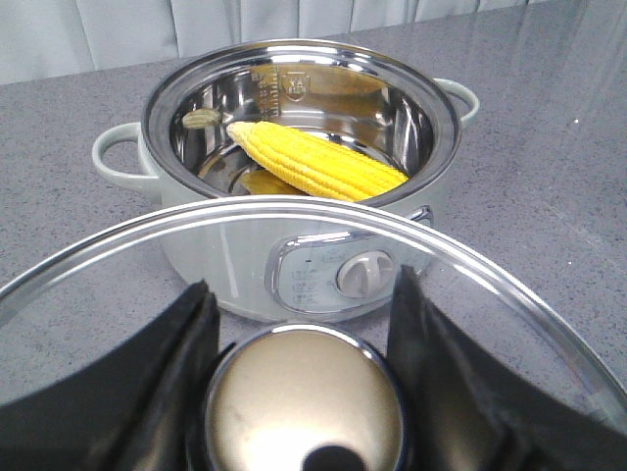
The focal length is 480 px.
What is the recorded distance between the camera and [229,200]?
0.613ft

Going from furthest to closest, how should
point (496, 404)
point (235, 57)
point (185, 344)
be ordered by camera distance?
point (235, 57) > point (185, 344) > point (496, 404)

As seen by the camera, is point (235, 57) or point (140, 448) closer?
point (140, 448)

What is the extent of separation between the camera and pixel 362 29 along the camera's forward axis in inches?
32.03

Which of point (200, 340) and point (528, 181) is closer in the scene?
point (200, 340)

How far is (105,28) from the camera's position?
2.094ft

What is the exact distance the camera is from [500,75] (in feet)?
2.330

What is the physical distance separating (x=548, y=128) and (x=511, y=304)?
0.519 meters

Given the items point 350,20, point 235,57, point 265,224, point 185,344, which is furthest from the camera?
point 350,20

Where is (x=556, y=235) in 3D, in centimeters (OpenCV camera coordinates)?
(23.5, 2.0, 46.9)

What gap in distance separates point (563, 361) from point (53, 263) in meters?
0.166

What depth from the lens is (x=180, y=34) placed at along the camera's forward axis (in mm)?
685

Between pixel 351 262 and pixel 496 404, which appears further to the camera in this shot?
pixel 351 262

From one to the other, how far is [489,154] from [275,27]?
389 mm

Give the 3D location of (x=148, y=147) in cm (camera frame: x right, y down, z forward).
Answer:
(-11.1, -4.4, 32.3)

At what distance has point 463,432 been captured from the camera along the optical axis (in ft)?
0.259

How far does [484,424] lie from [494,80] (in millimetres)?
702

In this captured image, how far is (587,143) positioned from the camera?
58.7 cm

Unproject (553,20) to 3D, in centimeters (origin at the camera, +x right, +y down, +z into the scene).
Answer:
(43.1, -34.9, 87.5)

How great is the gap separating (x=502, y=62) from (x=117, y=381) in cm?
78.4

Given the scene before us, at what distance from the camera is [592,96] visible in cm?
67.4

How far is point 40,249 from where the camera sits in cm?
43.0

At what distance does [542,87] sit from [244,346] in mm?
707
